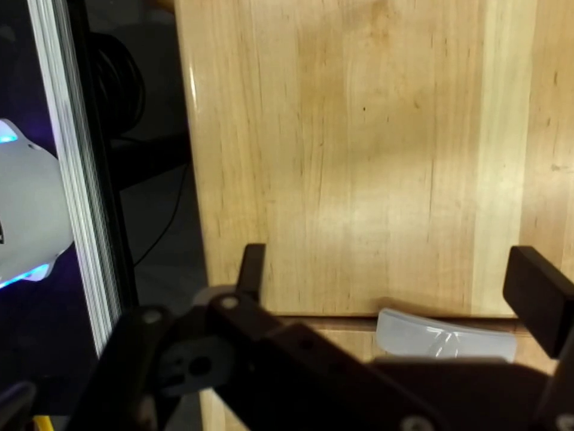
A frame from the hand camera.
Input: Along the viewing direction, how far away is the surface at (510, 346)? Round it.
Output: 0.26 metres
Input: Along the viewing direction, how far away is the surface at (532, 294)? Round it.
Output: 0.14 metres
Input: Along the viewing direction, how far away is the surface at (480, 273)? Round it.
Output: 0.27 metres
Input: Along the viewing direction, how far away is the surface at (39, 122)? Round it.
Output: 0.50 metres
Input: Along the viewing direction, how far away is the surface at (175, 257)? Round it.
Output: 1.37 metres
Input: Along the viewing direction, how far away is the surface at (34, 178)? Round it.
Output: 0.48 metres
